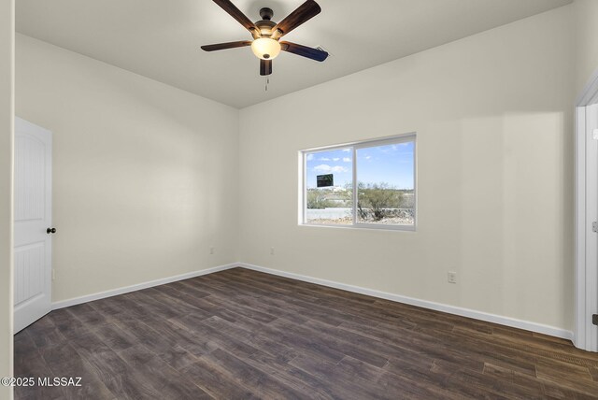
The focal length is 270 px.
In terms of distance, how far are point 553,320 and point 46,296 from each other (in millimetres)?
5027

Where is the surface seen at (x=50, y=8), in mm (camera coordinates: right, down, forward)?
(-2267, -1746, 2494)

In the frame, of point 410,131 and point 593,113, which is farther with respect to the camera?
point 410,131

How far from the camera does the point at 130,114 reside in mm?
3734

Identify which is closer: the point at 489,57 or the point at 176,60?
the point at 489,57

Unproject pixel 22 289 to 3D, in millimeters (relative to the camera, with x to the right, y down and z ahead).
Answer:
(-2618, 846, 2588)

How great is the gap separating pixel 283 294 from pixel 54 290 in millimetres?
2611

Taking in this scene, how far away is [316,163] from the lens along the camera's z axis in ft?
14.5

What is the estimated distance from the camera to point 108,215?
11.6ft

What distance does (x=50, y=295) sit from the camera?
3.00 meters

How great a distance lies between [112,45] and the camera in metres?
3.08

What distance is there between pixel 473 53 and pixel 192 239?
447 centimetres

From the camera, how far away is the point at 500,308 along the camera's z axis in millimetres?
2701

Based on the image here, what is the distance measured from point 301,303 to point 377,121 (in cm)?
247

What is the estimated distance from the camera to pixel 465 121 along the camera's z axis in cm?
290

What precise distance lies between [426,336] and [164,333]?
238 cm

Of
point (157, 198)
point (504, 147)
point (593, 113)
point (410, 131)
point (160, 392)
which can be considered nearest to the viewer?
point (160, 392)

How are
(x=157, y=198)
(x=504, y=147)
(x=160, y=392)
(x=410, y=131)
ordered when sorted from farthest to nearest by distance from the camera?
(x=157, y=198) → (x=410, y=131) → (x=504, y=147) → (x=160, y=392)

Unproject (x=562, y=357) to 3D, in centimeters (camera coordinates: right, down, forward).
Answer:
(205, 122, 212)

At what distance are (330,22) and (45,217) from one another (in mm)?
3579

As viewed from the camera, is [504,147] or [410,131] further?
[410,131]

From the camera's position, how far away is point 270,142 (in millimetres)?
4723

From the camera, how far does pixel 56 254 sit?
3096 mm
